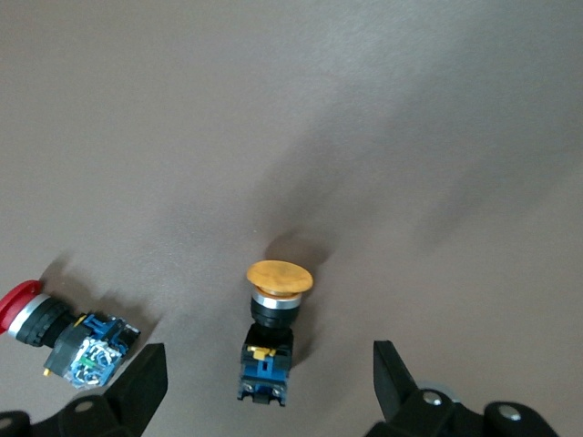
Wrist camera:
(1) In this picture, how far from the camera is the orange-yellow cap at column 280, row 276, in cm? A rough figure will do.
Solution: 20 cm
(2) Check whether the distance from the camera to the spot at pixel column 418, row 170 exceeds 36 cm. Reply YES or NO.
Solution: NO
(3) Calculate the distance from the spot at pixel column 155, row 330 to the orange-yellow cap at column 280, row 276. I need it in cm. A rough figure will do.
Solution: 10 cm
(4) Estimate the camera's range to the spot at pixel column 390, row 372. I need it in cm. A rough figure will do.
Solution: 12 cm
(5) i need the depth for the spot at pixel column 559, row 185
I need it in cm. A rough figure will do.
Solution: 21 cm
